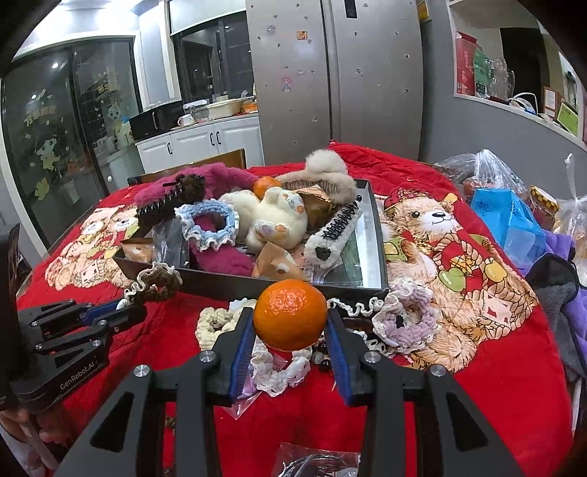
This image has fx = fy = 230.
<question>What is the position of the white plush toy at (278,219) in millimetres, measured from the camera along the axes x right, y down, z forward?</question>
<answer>(-11, -34, 224)</answer>
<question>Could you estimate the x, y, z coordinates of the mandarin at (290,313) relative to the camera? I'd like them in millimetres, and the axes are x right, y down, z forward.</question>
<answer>(1, 28, 101)</answer>
